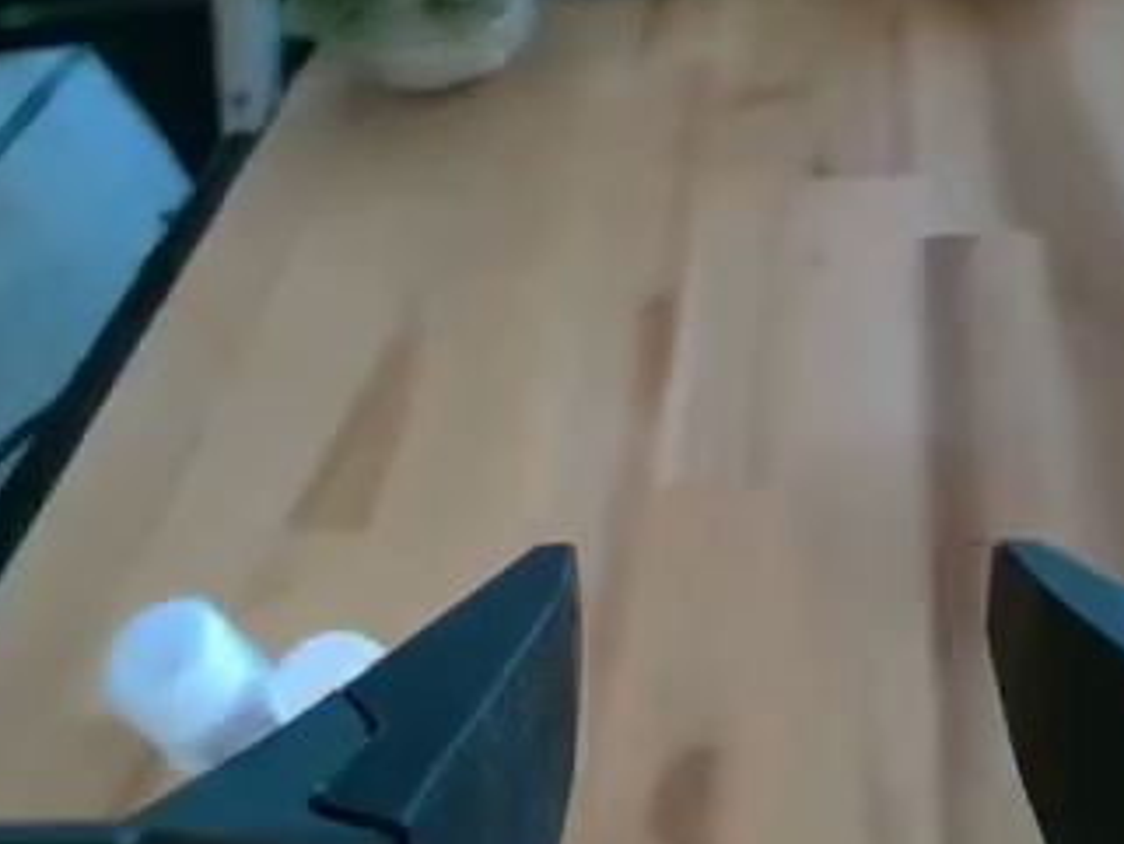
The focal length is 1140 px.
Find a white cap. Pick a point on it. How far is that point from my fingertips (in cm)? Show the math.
Where the fingertips would meet: pixel (806, 588), depth ≈ 10.9 cm
White cap: pixel (187, 667), depth ≈ 27.5 cm
Ahead = object depth - fingertip depth = 27.5 - 10.9 = 16.6 cm
Right of the fingertips ≈ -13.5 cm
Down from the fingertips ≈ 4.8 cm
Distance = sqrt(ahead^2 + right^2 + down^2) = sqrt(16.6^2 + (-13.5)^2 + 4.8^2) = 21.9 cm
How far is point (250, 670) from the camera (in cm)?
28.9
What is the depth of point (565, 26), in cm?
58.1
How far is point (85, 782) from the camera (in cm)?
32.7
